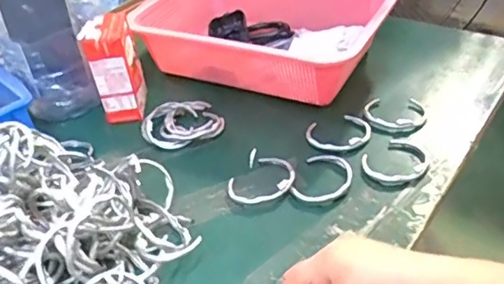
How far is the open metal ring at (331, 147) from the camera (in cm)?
55.0
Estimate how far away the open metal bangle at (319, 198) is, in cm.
49.6
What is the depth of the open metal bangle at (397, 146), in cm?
50.6
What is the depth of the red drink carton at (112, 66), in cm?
59.4
